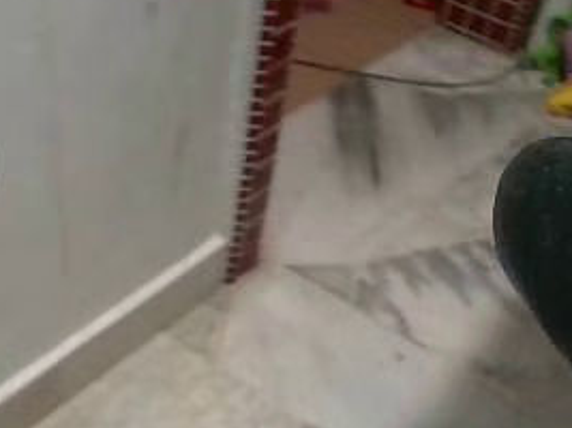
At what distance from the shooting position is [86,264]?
0.92m

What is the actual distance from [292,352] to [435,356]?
18.4cm

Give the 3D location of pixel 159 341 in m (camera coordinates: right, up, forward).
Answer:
(-0.162, -0.158, 1.102)

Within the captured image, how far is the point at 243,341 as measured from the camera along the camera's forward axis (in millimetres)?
1122

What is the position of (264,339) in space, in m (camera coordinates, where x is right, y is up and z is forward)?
(-0.031, -0.157, 1.130)

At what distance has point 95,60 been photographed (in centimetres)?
79.4

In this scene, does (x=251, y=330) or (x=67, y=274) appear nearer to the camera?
(x=67, y=274)

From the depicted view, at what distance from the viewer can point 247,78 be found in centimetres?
98.0

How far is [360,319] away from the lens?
1.18 m

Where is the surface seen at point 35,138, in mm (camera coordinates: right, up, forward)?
(-231, 69, 774)

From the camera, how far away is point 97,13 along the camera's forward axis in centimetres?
77.0

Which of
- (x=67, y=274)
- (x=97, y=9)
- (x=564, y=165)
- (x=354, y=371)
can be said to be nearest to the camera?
(x=564, y=165)

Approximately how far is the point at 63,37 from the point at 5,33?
0.223ft

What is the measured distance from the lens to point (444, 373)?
113.0 cm

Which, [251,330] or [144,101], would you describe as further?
[251,330]

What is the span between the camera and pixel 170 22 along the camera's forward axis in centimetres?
85.4

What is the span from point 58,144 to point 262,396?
1.397ft

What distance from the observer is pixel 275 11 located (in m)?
0.93

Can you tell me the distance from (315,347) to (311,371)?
0.04m

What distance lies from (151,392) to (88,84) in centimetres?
41.4

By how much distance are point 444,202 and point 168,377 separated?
549mm

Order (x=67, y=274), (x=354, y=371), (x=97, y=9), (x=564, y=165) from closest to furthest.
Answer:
1. (x=564, y=165)
2. (x=97, y=9)
3. (x=67, y=274)
4. (x=354, y=371)

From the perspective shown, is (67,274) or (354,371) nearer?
(67,274)
